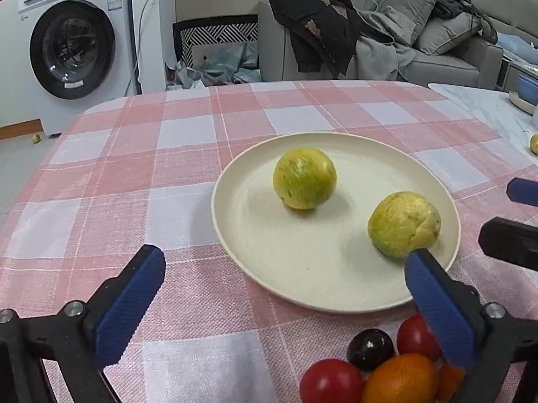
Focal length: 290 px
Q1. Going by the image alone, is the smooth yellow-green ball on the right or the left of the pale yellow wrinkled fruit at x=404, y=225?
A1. Left

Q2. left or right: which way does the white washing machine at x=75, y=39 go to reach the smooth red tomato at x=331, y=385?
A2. Right

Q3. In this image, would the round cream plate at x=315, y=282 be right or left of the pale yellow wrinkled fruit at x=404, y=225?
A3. Left

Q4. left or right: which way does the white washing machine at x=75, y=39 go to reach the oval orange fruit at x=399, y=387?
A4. Right

